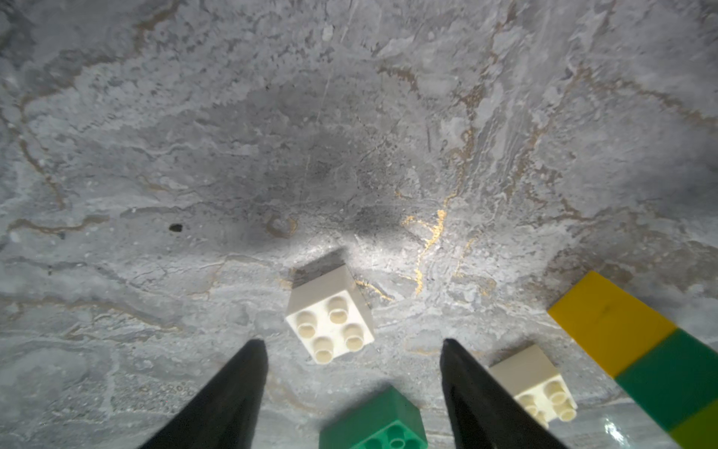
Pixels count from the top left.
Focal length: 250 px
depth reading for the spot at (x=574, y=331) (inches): 5.0
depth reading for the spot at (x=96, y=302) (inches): 5.2
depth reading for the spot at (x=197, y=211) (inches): 4.6
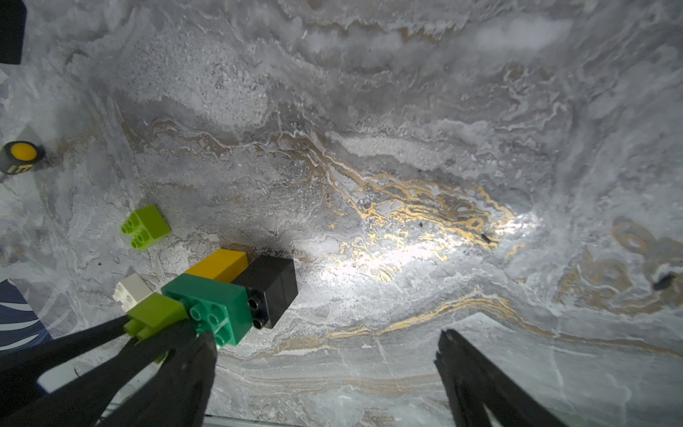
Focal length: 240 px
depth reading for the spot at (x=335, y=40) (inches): 5.1
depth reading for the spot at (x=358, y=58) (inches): 5.1
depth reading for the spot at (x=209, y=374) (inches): 3.6
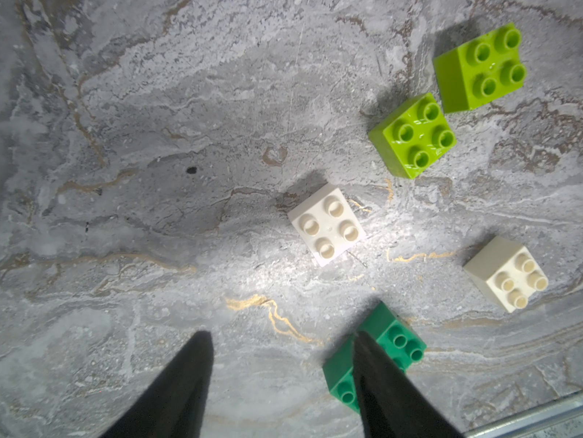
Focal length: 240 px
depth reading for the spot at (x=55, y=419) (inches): 6.6
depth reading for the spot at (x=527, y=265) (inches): 6.3
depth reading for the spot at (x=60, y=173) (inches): 5.3
